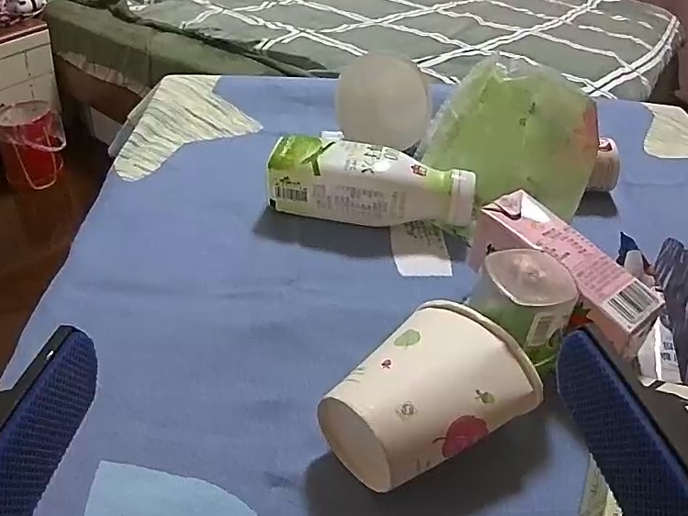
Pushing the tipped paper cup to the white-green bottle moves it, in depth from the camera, farther
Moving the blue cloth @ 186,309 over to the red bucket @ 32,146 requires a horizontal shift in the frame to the left.
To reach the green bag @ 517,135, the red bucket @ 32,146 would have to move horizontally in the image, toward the right.
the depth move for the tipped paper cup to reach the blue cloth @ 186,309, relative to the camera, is farther
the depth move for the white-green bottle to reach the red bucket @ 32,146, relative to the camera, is farther
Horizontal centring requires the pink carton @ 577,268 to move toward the left.
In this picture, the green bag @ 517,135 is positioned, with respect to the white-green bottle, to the right.
